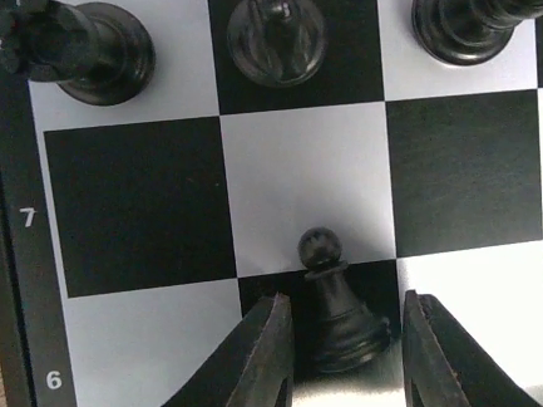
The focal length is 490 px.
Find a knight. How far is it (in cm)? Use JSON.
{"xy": [274, 23], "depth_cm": 6.4}
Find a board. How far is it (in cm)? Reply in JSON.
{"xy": [468, 172], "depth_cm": 9.9}
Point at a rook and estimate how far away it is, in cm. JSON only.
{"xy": [75, 49], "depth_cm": 6.4}
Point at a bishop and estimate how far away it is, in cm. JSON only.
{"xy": [485, 3], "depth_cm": 7.4}
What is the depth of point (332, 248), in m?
0.10
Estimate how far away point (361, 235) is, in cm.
9.8
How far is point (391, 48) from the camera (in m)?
0.10
